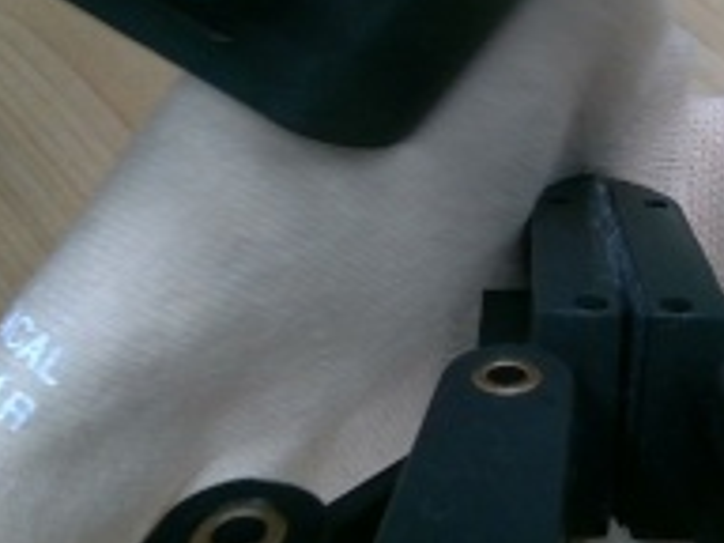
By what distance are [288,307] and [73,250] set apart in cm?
1.9

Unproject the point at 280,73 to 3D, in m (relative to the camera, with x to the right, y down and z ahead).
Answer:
(-0.006, -0.015, 0.063)

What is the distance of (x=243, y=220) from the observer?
0.073 meters

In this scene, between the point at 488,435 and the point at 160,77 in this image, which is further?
the point at 160,77

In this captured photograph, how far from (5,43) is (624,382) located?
0.127 meters

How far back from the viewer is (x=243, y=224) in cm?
7.4

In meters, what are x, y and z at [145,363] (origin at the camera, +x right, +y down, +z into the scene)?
(-0.018, 0.008, 0.077)

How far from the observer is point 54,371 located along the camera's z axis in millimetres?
75

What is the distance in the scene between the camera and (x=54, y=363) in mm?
75

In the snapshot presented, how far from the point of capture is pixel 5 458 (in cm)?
7.7

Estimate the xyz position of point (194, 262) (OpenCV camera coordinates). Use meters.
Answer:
(-0.014, -0.001, 0.074)

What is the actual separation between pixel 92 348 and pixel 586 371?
0.042 metres

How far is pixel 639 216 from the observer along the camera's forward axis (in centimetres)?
8.3

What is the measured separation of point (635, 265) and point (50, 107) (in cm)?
10.7

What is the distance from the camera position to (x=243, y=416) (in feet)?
0.259

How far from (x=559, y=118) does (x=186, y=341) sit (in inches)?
1.71

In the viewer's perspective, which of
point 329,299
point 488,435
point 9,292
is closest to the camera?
point 488,435

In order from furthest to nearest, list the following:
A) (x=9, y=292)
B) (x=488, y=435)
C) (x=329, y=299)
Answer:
(x=9, y=292) > (x=329, y=299) > (x=488, y=435)

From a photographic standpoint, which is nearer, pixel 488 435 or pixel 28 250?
pixel 488 435

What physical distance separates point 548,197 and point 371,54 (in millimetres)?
35

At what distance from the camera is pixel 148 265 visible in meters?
0.074

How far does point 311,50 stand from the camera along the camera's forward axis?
0.202 feet

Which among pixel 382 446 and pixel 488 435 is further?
pixel 382 446
